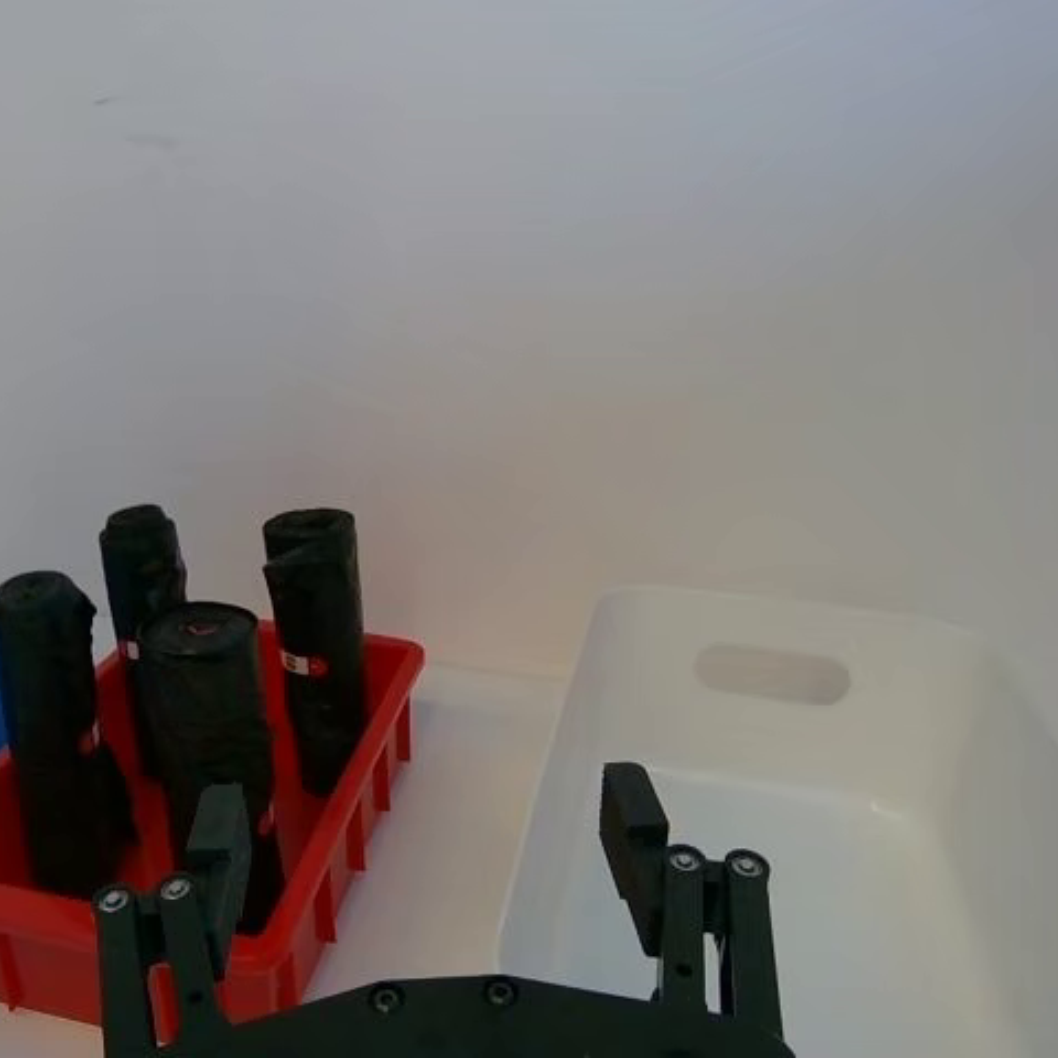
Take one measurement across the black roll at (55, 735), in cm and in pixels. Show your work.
Physical size: about 3.7 cm
Endpoints: (8, 744), (95, 728)
Apparent size = sqrt((95 - 8)^2 + (744 - 728)^2) = 88 px
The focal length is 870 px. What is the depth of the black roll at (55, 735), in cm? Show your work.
Depth = focal length * physical size / apparent size = 870 * 3.7 / 88 = 36.6 cm
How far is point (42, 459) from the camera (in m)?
0.661
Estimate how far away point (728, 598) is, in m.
0.468
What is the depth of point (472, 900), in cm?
42.3
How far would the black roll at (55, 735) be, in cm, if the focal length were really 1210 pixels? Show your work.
Depth = focal length * physical size / apparent size = 1210 * 3.7 / 88 = 50.9 cm
